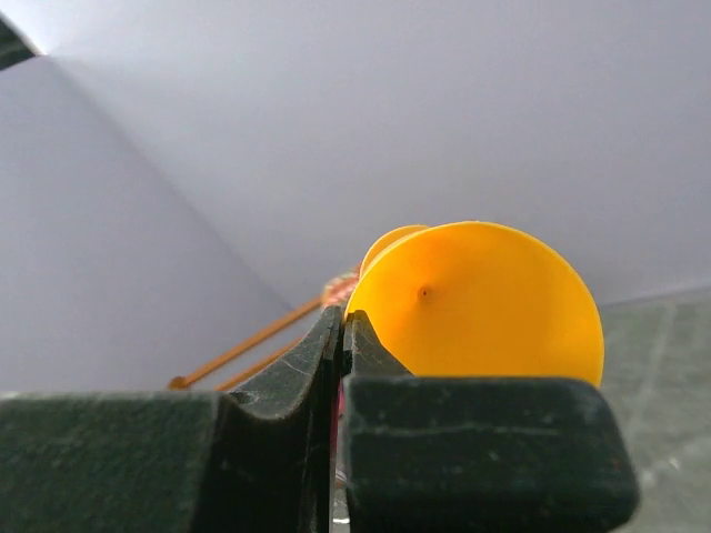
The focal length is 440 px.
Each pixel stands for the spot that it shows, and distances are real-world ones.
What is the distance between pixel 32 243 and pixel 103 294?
143 millimetres

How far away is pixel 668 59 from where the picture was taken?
47.6 cm

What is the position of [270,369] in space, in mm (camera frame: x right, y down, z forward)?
(-20, 22, 92)

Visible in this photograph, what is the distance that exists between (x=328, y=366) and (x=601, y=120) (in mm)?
584

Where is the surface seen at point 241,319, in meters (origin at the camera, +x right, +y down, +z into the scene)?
(-0.285, 0.130, 1.018)

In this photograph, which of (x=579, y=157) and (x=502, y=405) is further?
(x=579, y=157)

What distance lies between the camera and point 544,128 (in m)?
0.583

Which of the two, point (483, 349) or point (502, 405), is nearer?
point (502, 405)

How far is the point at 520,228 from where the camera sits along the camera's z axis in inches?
27.71

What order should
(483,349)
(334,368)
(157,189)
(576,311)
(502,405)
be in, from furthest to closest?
(157,189) → (483,349) → (576,311) → (334,368) → (502,405)

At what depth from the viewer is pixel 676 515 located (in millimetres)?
456

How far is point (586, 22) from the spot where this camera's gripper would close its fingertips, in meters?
0.508

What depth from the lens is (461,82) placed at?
0.588 meters

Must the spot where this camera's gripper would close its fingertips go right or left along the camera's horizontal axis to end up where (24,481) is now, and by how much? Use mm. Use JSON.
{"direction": "left", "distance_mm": 20}

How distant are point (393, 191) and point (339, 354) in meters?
0.663

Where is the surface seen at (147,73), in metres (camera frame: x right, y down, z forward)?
(-0.395, -0.345, 0.788)

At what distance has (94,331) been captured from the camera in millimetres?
794

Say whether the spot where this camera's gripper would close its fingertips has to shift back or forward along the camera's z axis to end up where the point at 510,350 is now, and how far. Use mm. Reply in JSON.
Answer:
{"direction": "forward", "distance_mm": 40}

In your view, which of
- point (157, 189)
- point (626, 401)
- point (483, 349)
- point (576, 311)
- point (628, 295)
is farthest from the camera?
point (157, 189)

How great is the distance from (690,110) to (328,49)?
470mm

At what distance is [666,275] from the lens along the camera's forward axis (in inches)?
25.86

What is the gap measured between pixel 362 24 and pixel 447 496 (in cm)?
65.7

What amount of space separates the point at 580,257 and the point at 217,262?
75.3 centimetres

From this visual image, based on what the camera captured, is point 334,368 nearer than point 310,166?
Yes

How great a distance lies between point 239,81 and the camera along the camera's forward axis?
2.379 feet

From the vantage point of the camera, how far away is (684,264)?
0.634 m

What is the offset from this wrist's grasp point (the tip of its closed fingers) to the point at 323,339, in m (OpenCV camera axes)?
(-0.007, 0.002, -0.039)
